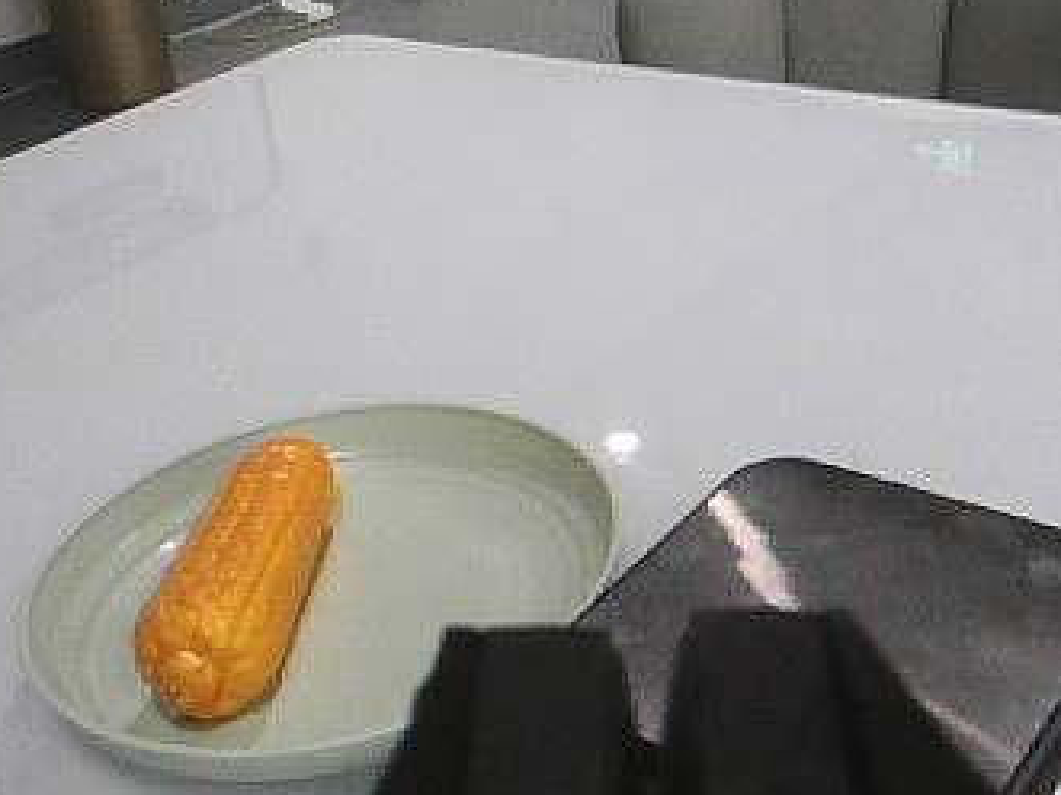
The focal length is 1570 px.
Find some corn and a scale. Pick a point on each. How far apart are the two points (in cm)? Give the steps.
Corn: pixel (242, 575), depth ≈ 49.3 cm
Scale: pixel (911, 591), depth ≈ 46.3 cm
Gap in the image plane ≈ 20.3 cm
Depth gap = 49.3 - 46.3 = 3.0 cm
Total distance = sqrt(gap in the image plane^2 + depth gap^2) = sqrt(20.3^2 + 3.0^2) = 20.5 cm
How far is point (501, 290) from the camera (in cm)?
77.3
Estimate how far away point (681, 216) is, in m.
0.834
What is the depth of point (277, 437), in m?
0.580
